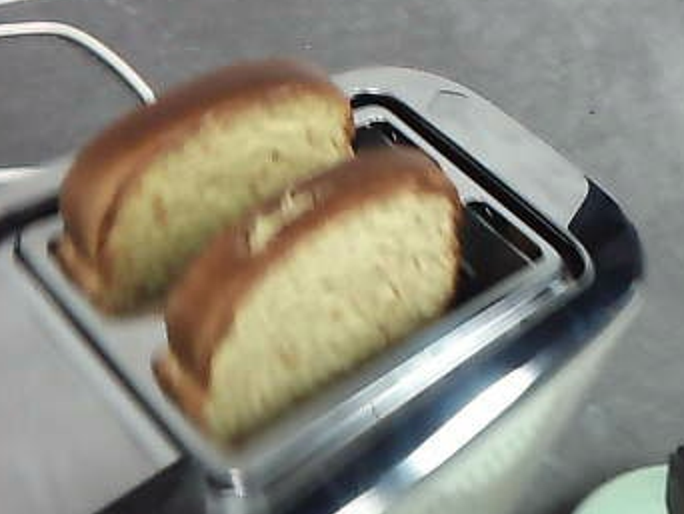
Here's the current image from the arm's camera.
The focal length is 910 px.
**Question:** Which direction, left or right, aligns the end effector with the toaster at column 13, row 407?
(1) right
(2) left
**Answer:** (2)

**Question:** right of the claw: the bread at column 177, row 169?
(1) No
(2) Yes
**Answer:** (1)

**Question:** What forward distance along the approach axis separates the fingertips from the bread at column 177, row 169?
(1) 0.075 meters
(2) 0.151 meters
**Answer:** (2)

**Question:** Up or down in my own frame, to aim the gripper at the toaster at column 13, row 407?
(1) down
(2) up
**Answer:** (1)

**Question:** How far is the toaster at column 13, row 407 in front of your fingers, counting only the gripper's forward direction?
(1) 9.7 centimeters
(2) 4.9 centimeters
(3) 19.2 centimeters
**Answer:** (1)

